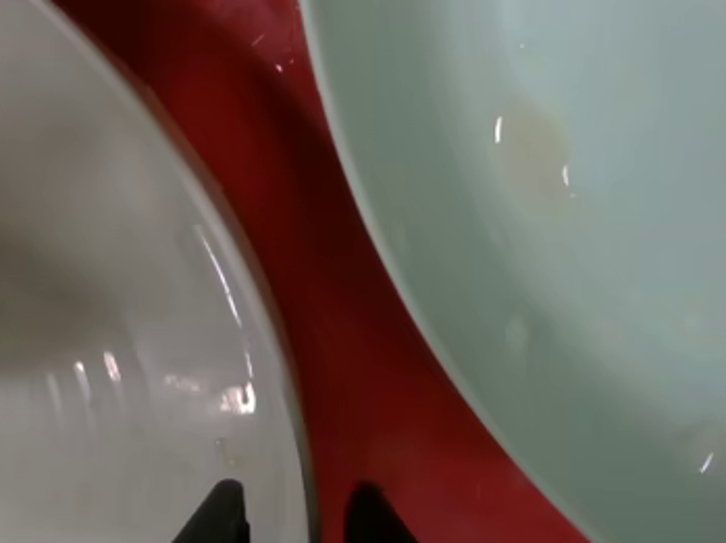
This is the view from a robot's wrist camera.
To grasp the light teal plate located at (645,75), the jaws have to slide right.
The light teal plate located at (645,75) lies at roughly 7.4 cm from the camera.
